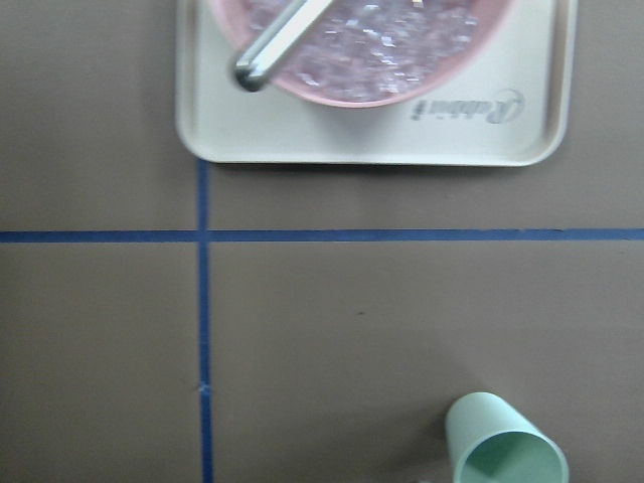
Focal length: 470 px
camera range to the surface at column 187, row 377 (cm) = 41
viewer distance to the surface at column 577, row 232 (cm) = 39
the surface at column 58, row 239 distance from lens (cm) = 40
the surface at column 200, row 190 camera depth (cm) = 40
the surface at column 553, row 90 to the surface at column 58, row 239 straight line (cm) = 43
